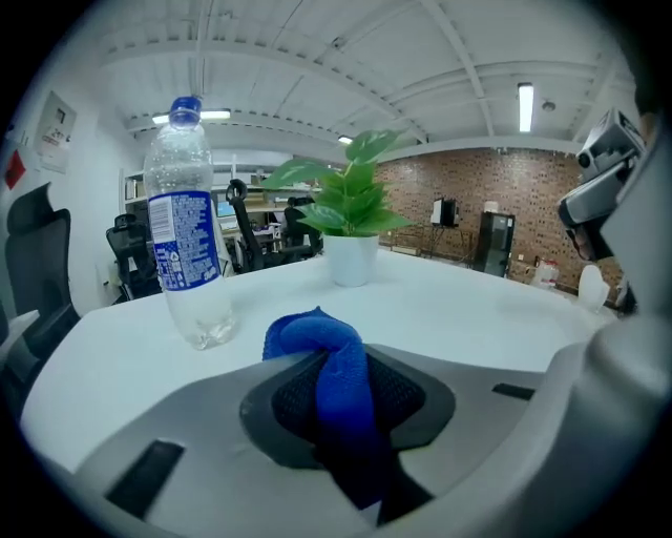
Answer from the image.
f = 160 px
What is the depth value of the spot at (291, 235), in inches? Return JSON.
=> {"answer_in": 80.4}
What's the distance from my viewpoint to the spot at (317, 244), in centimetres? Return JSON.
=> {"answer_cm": 216.2}
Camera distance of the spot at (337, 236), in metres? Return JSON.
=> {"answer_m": 0.228}
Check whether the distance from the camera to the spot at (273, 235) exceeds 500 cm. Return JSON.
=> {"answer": false}
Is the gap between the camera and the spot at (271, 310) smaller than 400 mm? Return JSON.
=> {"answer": true}
